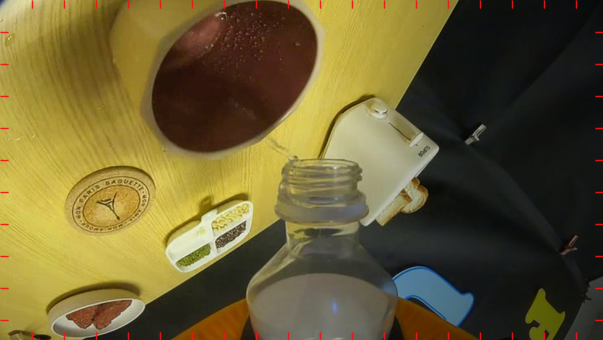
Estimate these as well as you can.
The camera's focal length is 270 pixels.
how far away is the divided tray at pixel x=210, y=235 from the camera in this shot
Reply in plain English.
Somewhere near 36.1 cm.

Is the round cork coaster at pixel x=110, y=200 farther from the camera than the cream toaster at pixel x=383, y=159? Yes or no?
no

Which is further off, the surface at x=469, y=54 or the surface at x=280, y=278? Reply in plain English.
I think the surface at x=469, y=54.

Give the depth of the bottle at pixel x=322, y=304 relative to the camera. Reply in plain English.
Approximately 8.1 cm.

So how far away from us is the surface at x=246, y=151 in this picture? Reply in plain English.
Around 31.7 cm.

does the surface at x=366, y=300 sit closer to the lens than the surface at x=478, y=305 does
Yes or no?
yes

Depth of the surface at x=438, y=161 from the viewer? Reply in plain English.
Close to 88.5 cm.

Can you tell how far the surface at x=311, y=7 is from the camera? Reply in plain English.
It's about 20.3 cm away.

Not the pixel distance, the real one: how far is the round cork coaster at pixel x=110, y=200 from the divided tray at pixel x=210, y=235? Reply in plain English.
It comes to 19.0 cm.

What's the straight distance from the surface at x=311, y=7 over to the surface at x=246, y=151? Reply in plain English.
They're about 19.9 cm apart.

